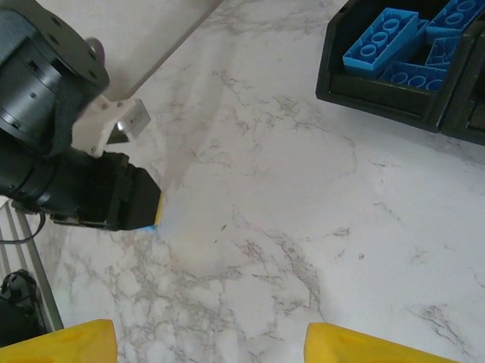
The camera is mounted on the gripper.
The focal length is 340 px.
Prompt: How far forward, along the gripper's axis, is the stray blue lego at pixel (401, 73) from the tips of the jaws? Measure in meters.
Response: 0.255 meters

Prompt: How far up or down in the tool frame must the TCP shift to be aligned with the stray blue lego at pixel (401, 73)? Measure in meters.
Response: 0.056 meters up

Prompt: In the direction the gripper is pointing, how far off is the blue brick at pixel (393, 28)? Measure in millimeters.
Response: 273 millimeters

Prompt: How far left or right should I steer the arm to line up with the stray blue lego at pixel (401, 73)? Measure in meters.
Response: 0.169 meters to the right

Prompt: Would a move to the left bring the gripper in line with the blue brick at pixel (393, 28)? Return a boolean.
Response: False

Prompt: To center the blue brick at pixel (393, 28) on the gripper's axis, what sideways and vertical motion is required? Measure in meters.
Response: 0.162 meters to the right, then 0.092 meters up

